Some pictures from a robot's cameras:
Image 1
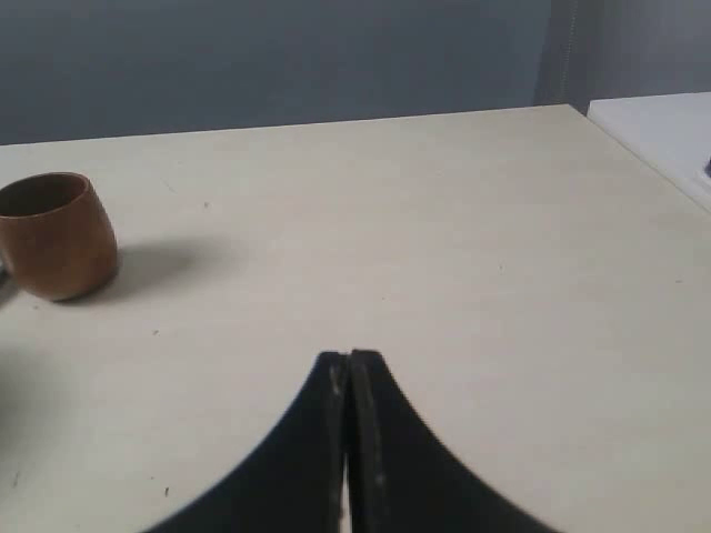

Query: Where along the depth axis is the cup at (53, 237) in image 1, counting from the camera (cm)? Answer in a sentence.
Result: From where the picture was taken, the cup at (53, 237) in image 1 is about 36 centimetres away.
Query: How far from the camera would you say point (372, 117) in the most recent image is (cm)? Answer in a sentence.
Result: Point (372, 117) in the most recent image has a depth from the camera of 93 centimetres.
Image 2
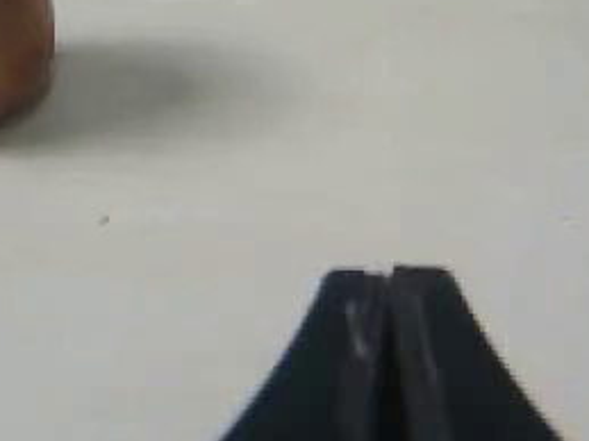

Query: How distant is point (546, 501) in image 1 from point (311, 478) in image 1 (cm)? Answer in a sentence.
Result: Taking depth into account, point (311, 478) in image 1 and point (546, 501) in image 1 are 24 centimetres apart.
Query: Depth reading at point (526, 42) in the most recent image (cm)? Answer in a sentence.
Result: The photo places point (526, 42) in the most recent image at a depth of 48 centimetres.
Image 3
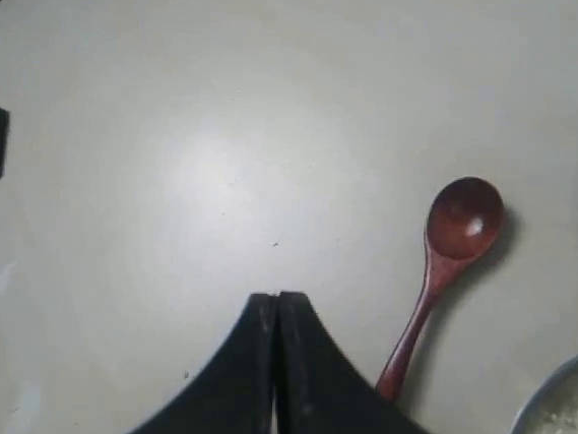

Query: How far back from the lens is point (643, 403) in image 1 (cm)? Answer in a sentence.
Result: Point (643, 403) in image 1 has a depth from the camera of 32 centimetres.
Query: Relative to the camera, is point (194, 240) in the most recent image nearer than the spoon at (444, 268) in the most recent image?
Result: No.
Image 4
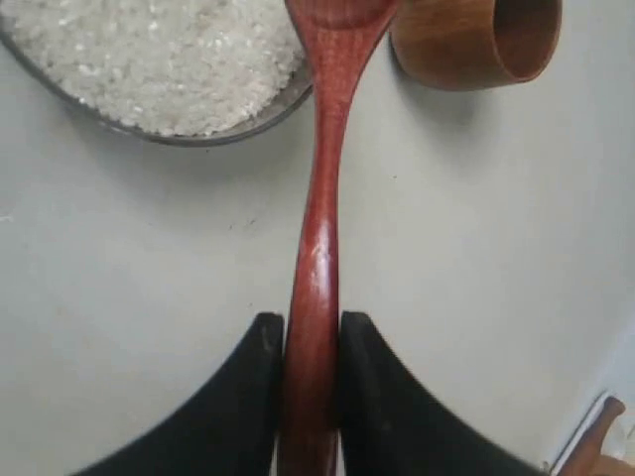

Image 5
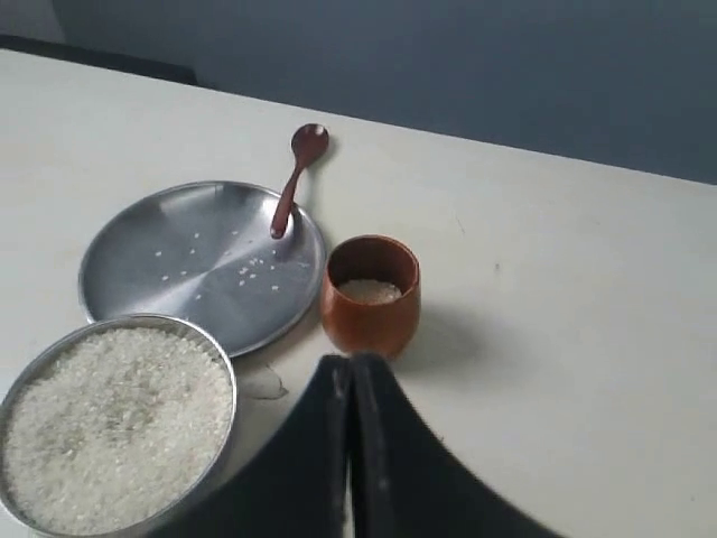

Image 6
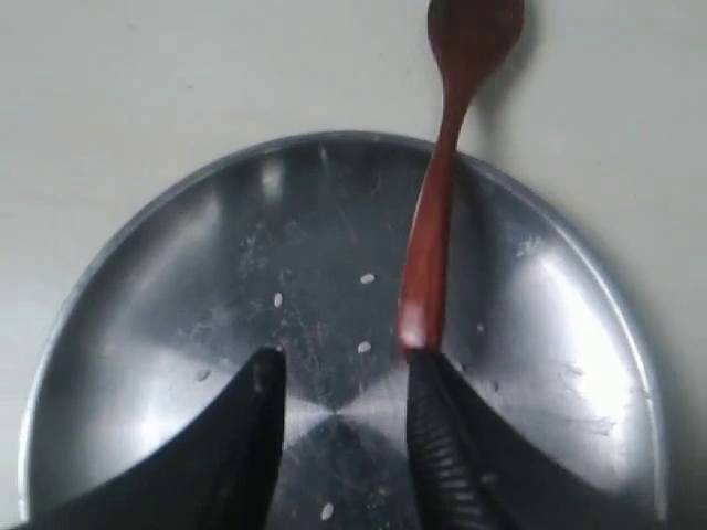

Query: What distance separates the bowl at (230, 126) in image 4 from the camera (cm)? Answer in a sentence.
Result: The camera's distance to the bowl at (230, 126) in image 4 comes out to 19 centimetres.
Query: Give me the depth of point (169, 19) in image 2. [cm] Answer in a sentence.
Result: The estimated depth of point (169, 19) in image 2 from the camera is 50 centimetres.
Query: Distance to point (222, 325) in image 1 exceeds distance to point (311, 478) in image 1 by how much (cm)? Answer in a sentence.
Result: The difference in camera distance, point (222, 325) in image 1 minus point (311, 478) in image 1, is 31 centimetres.
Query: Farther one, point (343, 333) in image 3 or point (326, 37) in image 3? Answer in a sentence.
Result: Seen from the camera, of point (343, 333) in image 3 and point (326, 37) in image 3 the further one is point (326, 37) in image 3.
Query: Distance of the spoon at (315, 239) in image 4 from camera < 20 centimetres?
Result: Yes.
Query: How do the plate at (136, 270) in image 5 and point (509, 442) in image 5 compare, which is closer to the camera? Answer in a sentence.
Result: The plate at (136, 270) in image 5 and point (509, 442) in image 5 differ in depth, and the closer of them is point (509, 442) in image 5.
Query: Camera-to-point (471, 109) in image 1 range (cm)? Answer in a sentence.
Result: In camera coordinates, point (471, 109) in image 1 has a depth of 95 centimetres.
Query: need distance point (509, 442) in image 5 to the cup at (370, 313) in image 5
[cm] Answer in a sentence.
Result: Measured point to point, point (509, 442) in image 5 and the cup at (370, 313) in image 5 are 13 centimetres apart.
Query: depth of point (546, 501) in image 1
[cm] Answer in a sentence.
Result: The camera is separated from point (546, 501) in image 1 by 27 centimetres.
